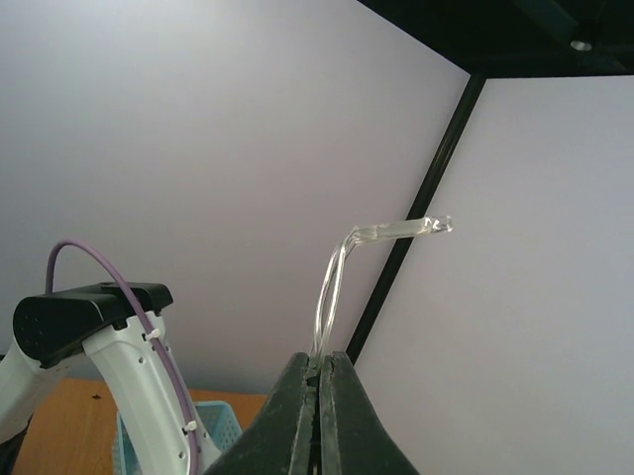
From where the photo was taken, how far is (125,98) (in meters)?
0.68

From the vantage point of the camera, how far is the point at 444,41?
10.272 feet

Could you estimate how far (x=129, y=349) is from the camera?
35.4 centimetres

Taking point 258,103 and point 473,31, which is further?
point 473,31

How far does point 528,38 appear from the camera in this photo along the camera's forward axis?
2968mm

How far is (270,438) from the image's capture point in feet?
0.19

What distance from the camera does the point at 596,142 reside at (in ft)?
2.18

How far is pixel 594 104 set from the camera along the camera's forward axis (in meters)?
0.69

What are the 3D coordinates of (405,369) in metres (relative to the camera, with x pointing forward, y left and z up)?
(0.924, -0.213, -0.321)

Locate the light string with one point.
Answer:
(332, 277)

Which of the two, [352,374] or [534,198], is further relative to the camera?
[534,198]

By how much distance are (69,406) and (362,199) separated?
0.74m

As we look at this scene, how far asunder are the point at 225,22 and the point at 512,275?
2.346 feet

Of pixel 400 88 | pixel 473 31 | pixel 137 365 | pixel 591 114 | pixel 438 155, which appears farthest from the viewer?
pixel 473 31

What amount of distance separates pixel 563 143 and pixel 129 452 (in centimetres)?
94.9

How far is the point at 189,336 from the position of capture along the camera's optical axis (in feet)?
2.98

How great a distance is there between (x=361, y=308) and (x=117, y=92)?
77.3 cm

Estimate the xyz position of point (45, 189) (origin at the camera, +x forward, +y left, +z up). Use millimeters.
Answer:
(691, 489, 83)
